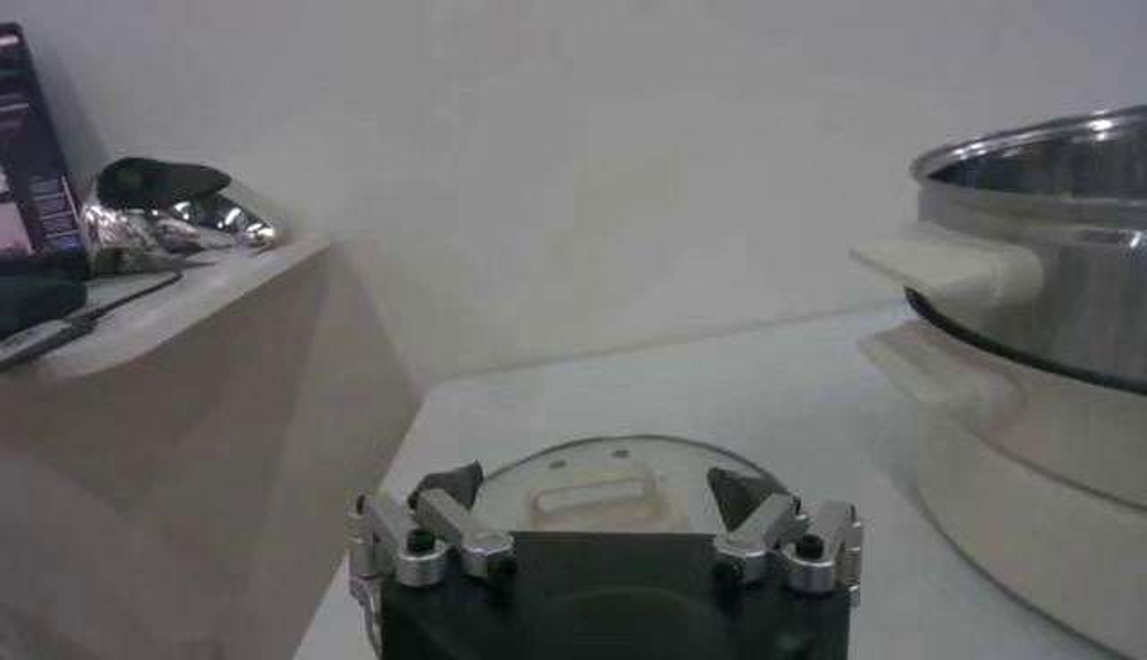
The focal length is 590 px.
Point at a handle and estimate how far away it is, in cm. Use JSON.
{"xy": [965, 269], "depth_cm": 24.9}
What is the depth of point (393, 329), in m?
0.709
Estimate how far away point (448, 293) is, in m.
0.692
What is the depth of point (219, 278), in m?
0.503
